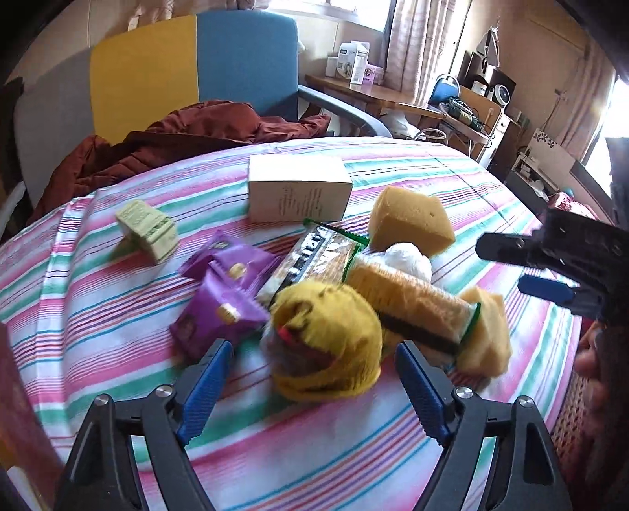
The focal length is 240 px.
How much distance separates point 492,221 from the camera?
321 millimetres

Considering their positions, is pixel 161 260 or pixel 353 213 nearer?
pixel 161 260

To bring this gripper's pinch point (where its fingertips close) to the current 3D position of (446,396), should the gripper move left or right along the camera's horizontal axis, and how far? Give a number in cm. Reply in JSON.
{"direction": "right", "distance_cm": 4.8}

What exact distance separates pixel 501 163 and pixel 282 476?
258.1cm

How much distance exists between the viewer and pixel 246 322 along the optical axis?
0.133 meters

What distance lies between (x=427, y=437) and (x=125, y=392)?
21.3cm

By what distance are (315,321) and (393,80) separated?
1.545 meters

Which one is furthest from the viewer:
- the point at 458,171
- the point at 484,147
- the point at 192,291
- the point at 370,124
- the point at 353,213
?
the point at 484,147

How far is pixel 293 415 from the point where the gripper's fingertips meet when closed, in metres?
0.054

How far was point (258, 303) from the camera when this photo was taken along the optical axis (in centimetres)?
14.9

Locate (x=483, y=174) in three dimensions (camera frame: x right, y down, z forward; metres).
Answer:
(0.439, -0.257, 0.465)

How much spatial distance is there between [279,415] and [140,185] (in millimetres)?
320

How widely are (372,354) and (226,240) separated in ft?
0.439

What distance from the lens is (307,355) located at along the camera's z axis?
0.104m

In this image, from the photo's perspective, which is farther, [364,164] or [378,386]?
[364,164]

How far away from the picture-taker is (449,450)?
0.046m

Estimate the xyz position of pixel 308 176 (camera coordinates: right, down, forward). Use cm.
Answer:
(-0.4, -9.0, 20.8)

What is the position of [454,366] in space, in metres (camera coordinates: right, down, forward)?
(0.115, 0.074, 0.161)

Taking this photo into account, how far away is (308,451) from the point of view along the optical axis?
11.8 centimetres

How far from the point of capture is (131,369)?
12.6 cm

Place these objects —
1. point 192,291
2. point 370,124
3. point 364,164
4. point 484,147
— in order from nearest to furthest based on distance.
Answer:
point 192,291
point 364,164
point 370,124
point 484,147

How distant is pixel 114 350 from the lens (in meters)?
0.130

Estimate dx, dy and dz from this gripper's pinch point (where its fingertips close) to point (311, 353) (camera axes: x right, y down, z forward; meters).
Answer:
(-0.001, 0.000, -0.026)

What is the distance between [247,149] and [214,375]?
13.37 inches

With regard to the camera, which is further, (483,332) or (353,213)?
(353,213)

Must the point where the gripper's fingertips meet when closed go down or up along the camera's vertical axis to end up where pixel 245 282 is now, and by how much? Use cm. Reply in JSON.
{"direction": "up", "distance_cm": 2.9}

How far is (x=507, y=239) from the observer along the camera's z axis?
10.5 cm
